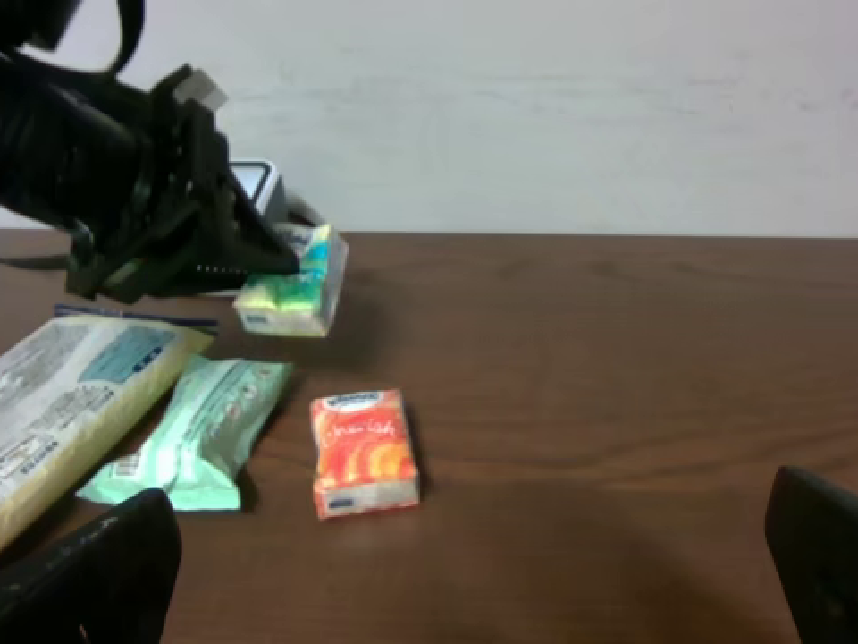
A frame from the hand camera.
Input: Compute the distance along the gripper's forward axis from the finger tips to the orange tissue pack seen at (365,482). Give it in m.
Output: Along the gripper's pointing direction, the orange tissue pack seen at (365,482) lies ahead of the fingertips by 0.156 metres.
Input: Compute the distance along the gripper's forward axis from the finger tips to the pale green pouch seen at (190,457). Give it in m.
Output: Along the gripper's pointing direction, the pale green pouch seen at (190,457) lies ahead of the fingertips by 0.163 metres.
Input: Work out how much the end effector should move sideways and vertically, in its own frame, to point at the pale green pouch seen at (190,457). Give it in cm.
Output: The sideways and vertical offset from the gripper's axis to the pale green pouch seen at (190,457) is 13.6 centimetres left and 11.3 centimetres down.
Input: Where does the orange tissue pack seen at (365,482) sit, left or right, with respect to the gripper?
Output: In this image, the orange tissue pack seen at (365,482) sits on the gripper's left.
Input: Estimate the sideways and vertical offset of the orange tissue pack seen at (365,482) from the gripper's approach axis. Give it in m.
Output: The alignment correction needed for the orange tissue pack seen at (365,482) in the gripper's own frame is 0.047 metres left and 0.122 metres down.
